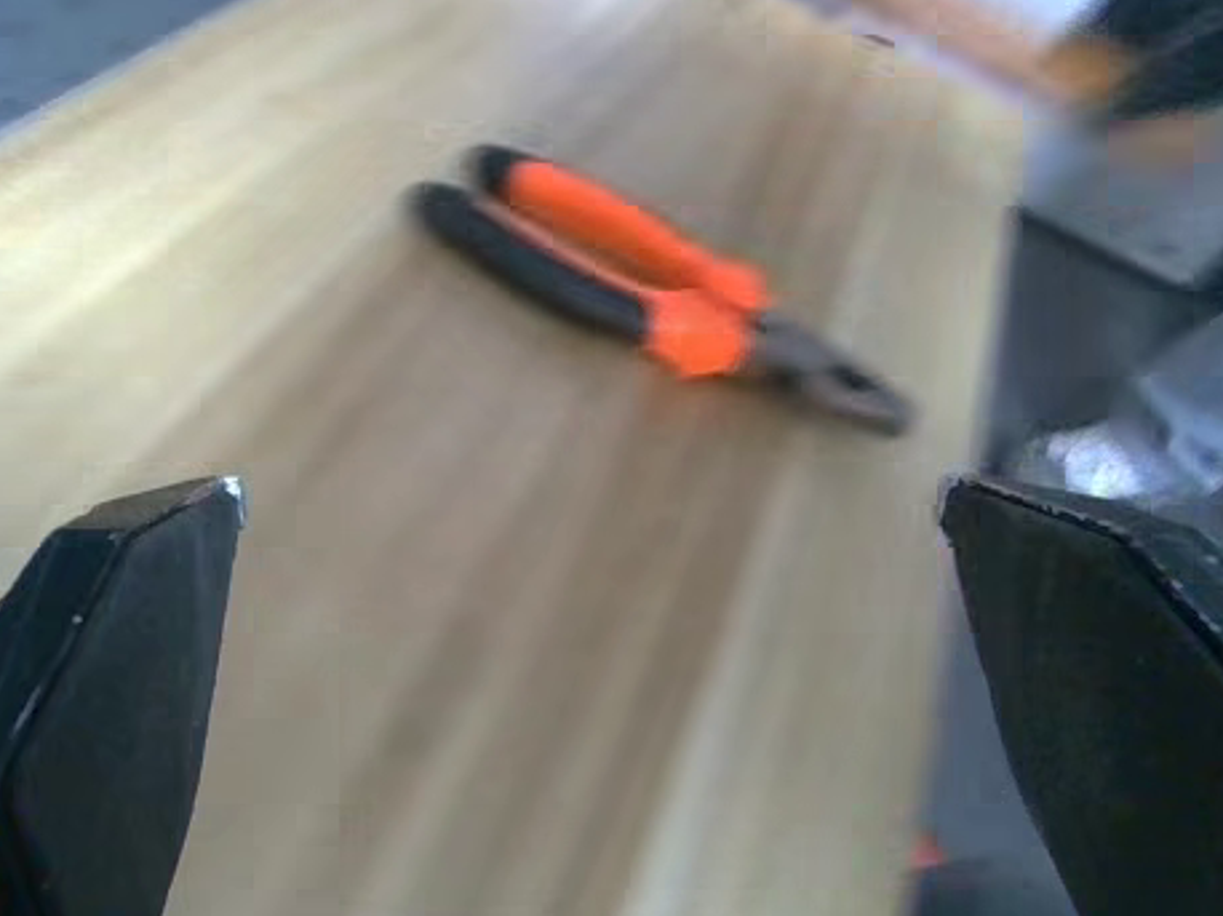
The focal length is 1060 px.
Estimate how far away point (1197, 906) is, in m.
0.067
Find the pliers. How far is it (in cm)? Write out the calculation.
Position in the image: (548, 231)
Opposite edges: (470, 189), (905, 424)
Span in pixels = √((905 − 470)² + (424 − 189)²) = 494 px
True span ≈ 15.3 cm
Distance = focal length × true span / span in pixels = 1060 × 15.3 / 494 = 32.8 cm
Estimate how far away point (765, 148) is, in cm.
41.3
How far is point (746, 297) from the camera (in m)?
0.314
